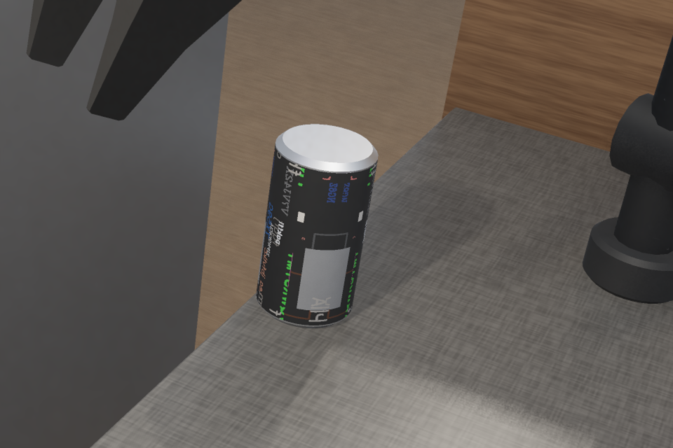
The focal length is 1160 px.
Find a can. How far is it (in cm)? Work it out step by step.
Position in the image: (315, 225)
Opposite edges: (303, 327), (329, 125)
Size in pixels = √((329 − 303)² + (327 − 125)²) = 204 px
True size ≈ 13.4 cm
Distance = focal length × true size ÷ size in pixels = 1160 × 13.4 ÷ 204 = 76.2 cm
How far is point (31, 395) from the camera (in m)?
1.111
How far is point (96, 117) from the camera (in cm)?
106.4
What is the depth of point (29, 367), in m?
1.092
